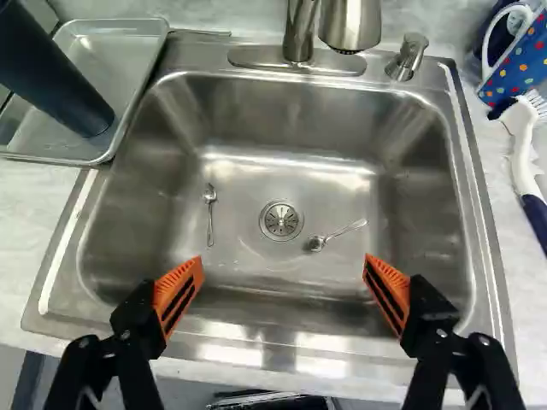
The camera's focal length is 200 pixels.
> Width of the drain near <282, 220> please. [mm] Format: JSON
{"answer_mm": 107}
> Which is the closer of the two, the dark cup near <54, 76> or the drain near <282, 220>? Format: JSON
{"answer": "dark cup"}
> The faucet near <299, 30> — depth? [mm] Format: JSON
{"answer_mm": 309}
